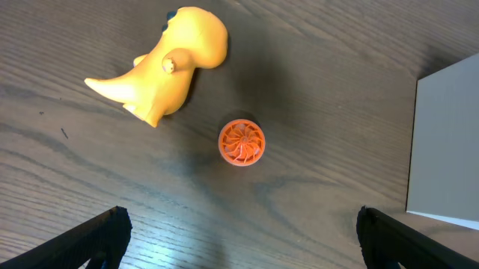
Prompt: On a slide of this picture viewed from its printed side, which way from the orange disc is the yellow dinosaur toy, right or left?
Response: left

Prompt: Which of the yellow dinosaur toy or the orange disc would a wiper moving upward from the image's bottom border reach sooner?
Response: the orange disc

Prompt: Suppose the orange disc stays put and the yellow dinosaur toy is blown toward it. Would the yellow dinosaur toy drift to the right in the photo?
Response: yes

